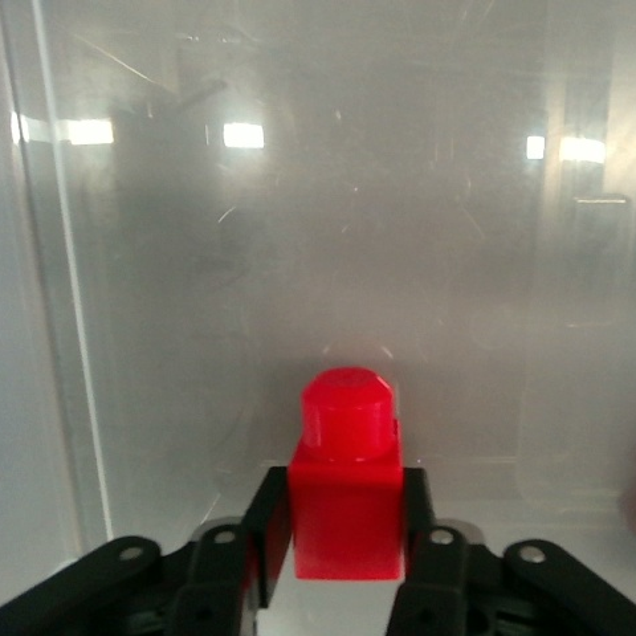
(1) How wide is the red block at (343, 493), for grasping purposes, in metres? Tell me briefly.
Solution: A grasp on the red block at (343, 493) requires a jaw opening of about 0.031 m.
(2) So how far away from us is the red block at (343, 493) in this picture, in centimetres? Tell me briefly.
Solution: Seen from the camera, the red block at (343, 493) lies at a depth of 13.6 cm.
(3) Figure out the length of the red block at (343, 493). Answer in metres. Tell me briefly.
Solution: The real-world length of the red block at (343, 493) comes to approximately 0.059 m.
